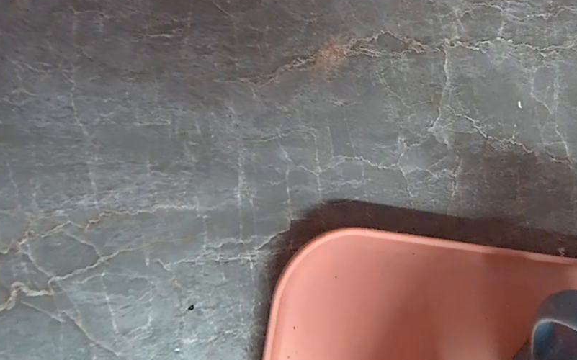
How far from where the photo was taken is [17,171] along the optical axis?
199 millimetres

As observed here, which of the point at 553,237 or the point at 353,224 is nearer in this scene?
the point at 353,224

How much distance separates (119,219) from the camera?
0.209m

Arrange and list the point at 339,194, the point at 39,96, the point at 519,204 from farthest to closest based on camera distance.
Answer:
the point at 519,204
the point at 339,194
the point at 39,96

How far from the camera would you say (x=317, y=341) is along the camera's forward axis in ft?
0.745

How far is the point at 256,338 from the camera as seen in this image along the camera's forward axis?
22.4 cm

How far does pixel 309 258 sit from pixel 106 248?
3.21 inches

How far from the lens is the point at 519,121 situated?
0.246 metres

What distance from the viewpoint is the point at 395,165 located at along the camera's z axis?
9.16 inches

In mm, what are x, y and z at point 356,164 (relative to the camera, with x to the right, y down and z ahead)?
(33, -8, 228)

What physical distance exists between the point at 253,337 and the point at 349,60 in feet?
0.403

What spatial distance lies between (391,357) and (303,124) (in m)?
0.110

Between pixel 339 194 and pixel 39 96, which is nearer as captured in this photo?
pixel 39 96

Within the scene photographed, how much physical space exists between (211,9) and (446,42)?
115mm

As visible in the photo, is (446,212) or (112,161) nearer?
(112,161)

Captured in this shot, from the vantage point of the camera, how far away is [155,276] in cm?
21.3

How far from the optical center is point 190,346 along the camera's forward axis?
0.717 ft

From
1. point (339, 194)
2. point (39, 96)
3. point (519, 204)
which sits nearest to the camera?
point (39, 96)

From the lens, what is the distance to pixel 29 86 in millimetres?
198

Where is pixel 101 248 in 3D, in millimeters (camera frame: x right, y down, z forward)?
(-72, 24, 208)

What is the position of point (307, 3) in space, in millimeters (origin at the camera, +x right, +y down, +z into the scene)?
(9, -76, 217)

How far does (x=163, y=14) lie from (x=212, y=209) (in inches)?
3.11

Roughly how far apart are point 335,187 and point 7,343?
13.8cm
